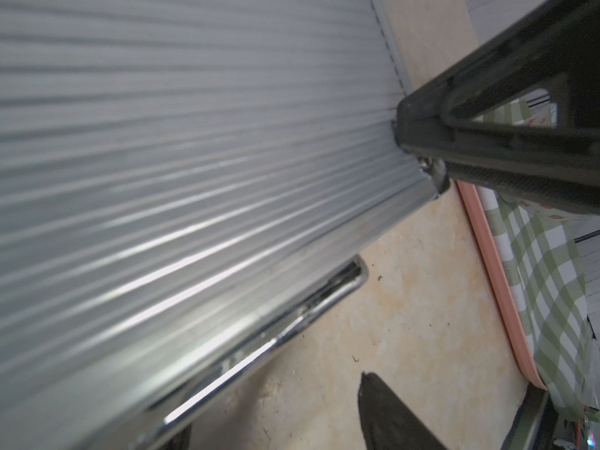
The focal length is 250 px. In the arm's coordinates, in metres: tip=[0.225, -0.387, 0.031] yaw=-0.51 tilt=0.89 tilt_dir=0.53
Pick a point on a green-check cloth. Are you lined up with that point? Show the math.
Green-check cloth: at (543, 280)
Going straight down, the gripper lands at: (248, 368)
Offset right in the image ≈ 0.395 m
Offset up in the image ≈ 0.050 m
Image right, in the arm's axes = (cos(yaw), sin(yaw)) = (cos(-0.51), sin(-0.51)) = (0.873, -0.488)
Image up, in the arm's axes = (-sin(yaw), cos(yaw)) = (0.488, 0.873)
Move = offset right × image right + offset up × image up = 0.395 × (0.873, -0.488) + 0.050 × (0.488, 0.873) = (0.369, -0.149) m
Goal = tip + move = (0.225, -0.387) + (0.369, -0.149) = (0.594, -0.536) m
Length of the move = √(0.369² + (-0.149)²) = 0.398 m
Lined up (within 0.02 m)? 0.398 ≥ 0.02, so no
